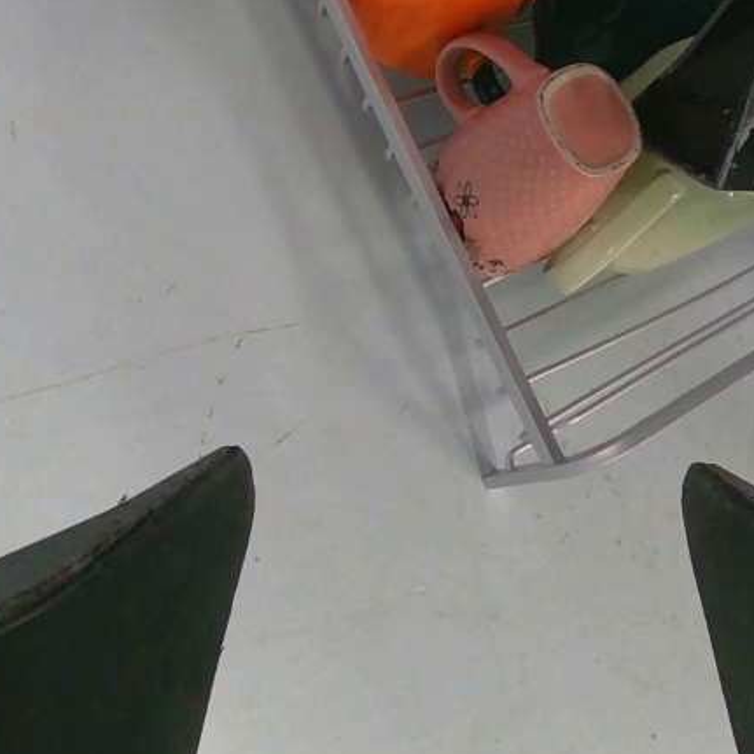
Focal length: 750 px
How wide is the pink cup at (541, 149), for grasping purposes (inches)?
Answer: It's about 3.3 in across.
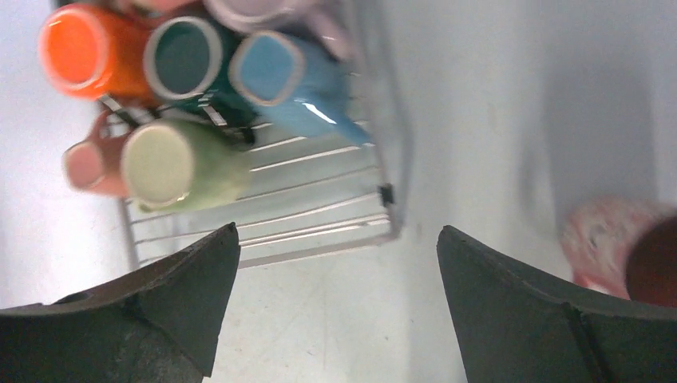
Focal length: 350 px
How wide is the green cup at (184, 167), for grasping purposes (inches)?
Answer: It's about 3.1 in across.
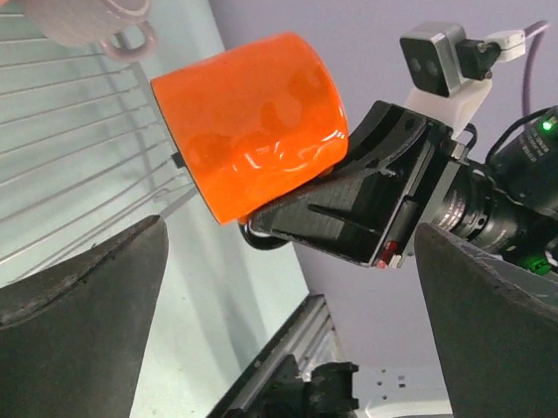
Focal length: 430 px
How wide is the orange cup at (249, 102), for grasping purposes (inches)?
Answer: It's about 3.3 in across.
